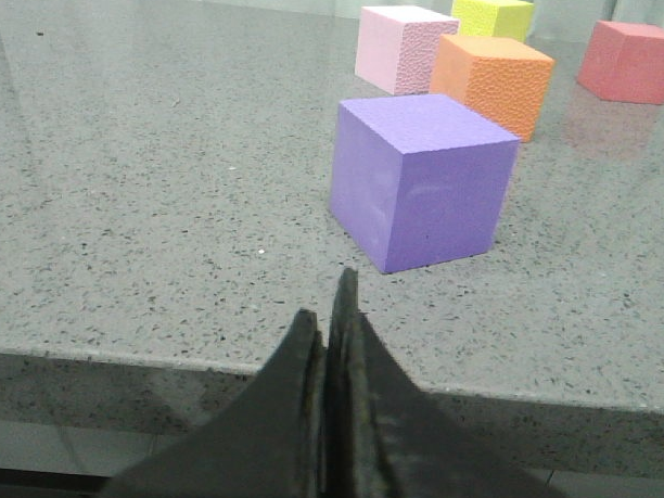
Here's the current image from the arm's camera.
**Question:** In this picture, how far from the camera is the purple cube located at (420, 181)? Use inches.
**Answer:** 8.5 inches, roughly.

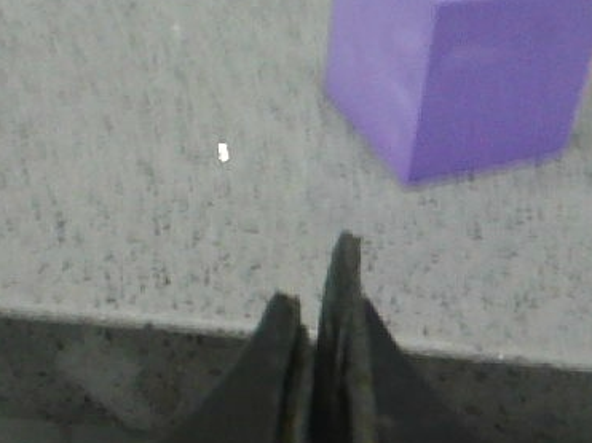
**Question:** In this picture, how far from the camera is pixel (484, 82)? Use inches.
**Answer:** 8.5 inches, roughly.

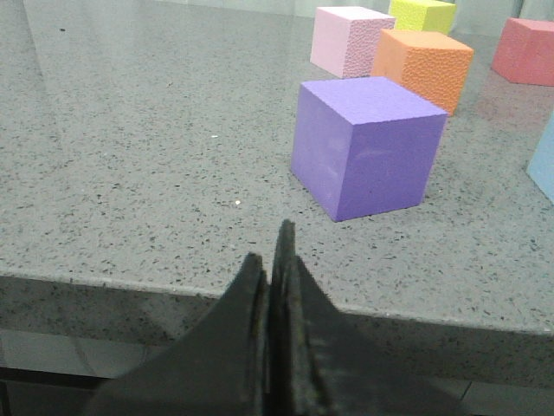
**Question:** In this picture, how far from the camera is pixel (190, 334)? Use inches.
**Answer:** 3.0 inches, roughly.

